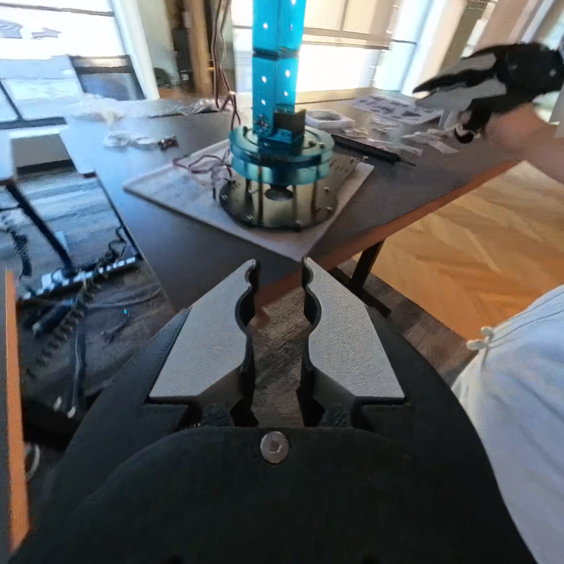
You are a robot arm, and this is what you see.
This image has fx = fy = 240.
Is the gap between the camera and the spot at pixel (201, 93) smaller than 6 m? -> Yep
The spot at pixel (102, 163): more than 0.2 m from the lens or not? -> Yep
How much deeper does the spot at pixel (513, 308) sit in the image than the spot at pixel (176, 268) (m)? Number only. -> 1.39
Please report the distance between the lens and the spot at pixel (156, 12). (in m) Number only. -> 2.14
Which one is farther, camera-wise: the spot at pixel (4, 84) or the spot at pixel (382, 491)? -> spot at pixel (4, 84)
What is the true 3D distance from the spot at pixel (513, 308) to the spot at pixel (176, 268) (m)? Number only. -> 2.19
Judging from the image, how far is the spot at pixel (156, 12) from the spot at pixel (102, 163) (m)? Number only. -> 2.98
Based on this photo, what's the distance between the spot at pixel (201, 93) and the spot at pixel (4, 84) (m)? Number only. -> 1.79
